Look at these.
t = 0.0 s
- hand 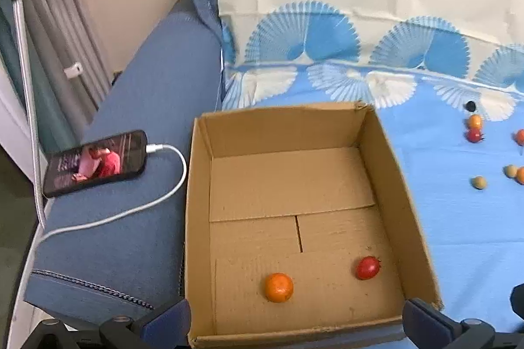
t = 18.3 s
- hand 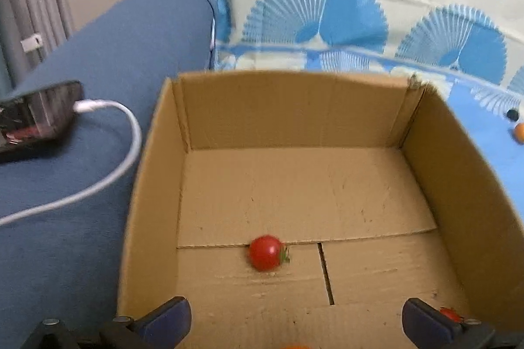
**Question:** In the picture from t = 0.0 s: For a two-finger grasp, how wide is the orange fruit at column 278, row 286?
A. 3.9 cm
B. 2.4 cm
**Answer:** A

